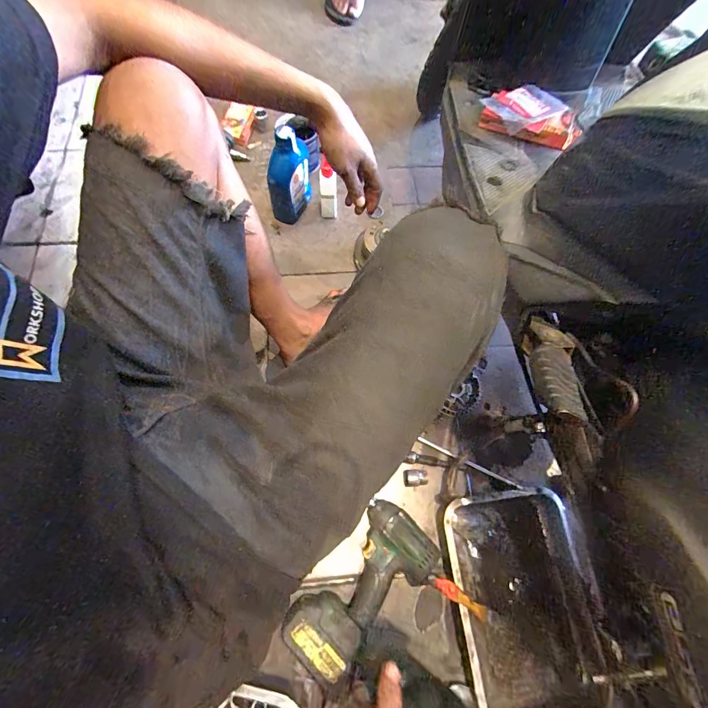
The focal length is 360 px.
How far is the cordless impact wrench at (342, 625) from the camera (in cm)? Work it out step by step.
Opposite edges: (417, 524), (297, 660)
Actual size across the view ≈ 28.1 cm
Size in the image = √((417 − 297)² + (660 − 524)²) = 181 px
Distance = focal length × actual size ÷ size in the image = 360 × 28.1 ÷ 181 = 55.9 cm
